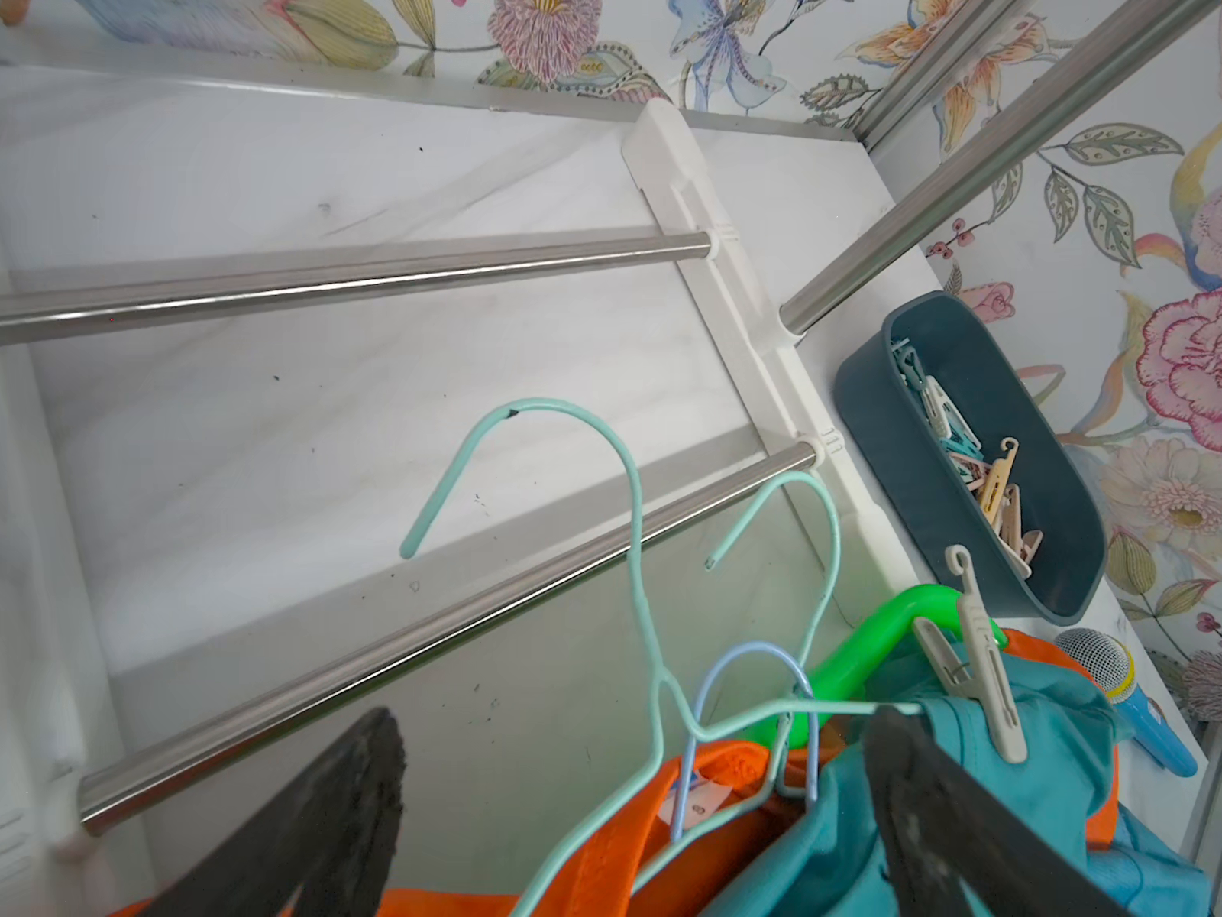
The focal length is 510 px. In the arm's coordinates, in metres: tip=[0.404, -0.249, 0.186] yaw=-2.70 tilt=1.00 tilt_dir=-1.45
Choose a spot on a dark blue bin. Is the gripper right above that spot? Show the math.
Dark blue bin: pixel (879, 406)
Going straight down, the gripper lands at: (473, 725)
Gap right in the image ≈ 0.262 m
Gap up in the image ≈ 0.197 m
Image right, in the arm's axes = (cos(yaw), sin(yaw)) = (cos(-2.70), sin(-2.70)) = (-0.904, -0.427)
Image up, in the arm's axes = (-sin(yaw), cos(yaw)) = (0.427, -0.904)
Move = gap right × image right + gap up × image up = 0.262 × (-0.904, -0.427) + 0.197 × (0.427, -0.904) = (-0.153, -0.290) m
Target = tip + move = (0.404, -0.249) + (-0.153, -0.290) = (0.251, -0.539) m
Length of the move = √((-0.153)² + (-0.290)²) = 0.328 m
Lined up (within 0.02 m)? 0.328 ≥ 0.02, so no
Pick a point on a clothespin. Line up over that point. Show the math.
Clothespin: pixel (975, 679)
Going straight down, the gripper lands at: (473, 725)
Gap right in the image ≈ 0.172 m
Gap up in the image ≈ 0.015 m
Image right, in the arm's axes = (cos(yaw), sin(yaw)) = (cos(-2.70), sin(-2.70)) = (-0.904, -0.427)
Image up, in the arm's axes = (-sin(yaw), cos(yaw)) = (0.427, -0.904)
Move = gap right × image right + gap up × image up = 0.172 × (-0.904, -0.427) + 0.015 × (0.427, -0.904) = (-0.149, -0.087) m
Target = tip + move = (0.404, -0.249) + (-0.149, -0.087) = (0.255, -0.336) m
Length of the move = √((-0.149)² + (-0.087)²) = 0.173 m
Lined up already (within 0.02 m)? 0.173 ≥ 0.02, so no
